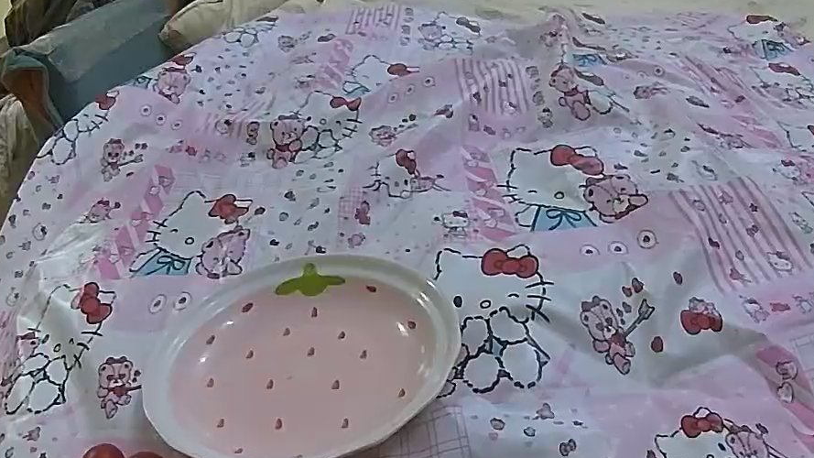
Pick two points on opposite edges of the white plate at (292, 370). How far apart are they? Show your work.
Actual size ~ 19.7 cm
Edge pixels: (147, 416), (454, 310)
Size in pixels = sqrt((454 - 147)**2 + (416 - 310)**2) = 325 px
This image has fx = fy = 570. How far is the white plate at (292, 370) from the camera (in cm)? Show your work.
Depth = focal length * actual size / size in pixels = 570 * 19.7 / 325 = 34.6 cm
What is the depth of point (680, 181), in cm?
40.1
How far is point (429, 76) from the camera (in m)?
0.616
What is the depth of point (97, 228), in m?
0.480
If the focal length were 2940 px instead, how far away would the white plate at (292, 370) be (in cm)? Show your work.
Depth = focal length * actual size / size in pixels = 2940 * 19.7 / 325 = 178.2 cm
